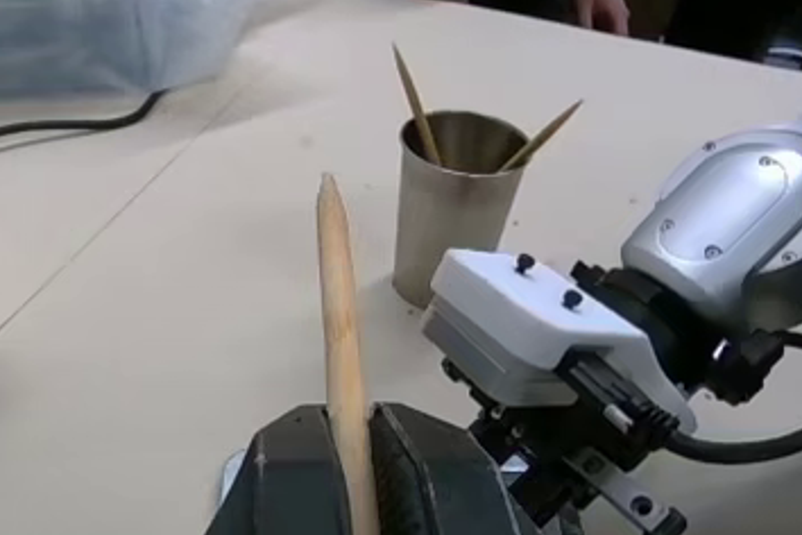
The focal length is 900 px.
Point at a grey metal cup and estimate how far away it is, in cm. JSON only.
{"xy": [456, 205], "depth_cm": 41.2}
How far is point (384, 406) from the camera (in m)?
0.10
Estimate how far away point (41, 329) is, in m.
0.43
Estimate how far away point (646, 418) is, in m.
0.25
